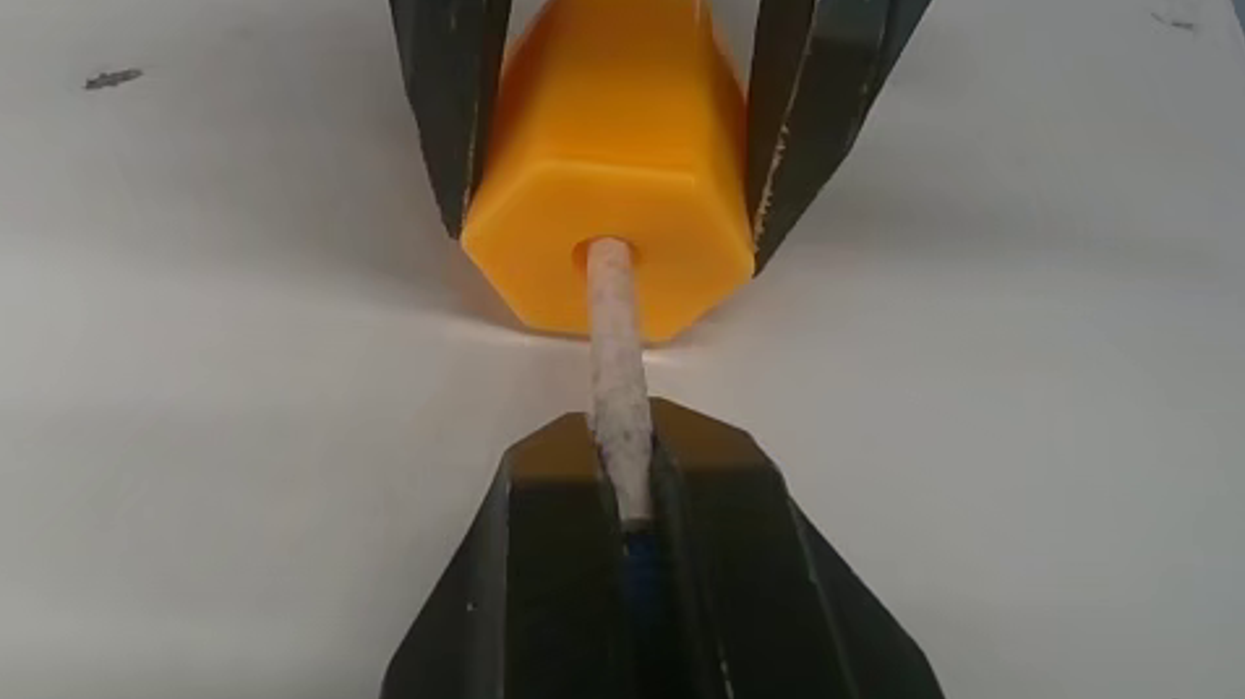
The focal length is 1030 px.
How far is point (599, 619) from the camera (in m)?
0.064
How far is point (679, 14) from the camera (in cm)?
12.0
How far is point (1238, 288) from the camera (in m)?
0.132
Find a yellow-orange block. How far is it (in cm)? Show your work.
Location: (619, 110)
Edge pixels: (488, 150), (740, 172)
Apparent size = sqrt((740 - 488)^2 + (172 - 150)^2) = 253 px
Real size ≈ 2.7 cm
Depth = focal length * real size / apparent size = 1030 * 2.7 / 253 = 11.0 cm
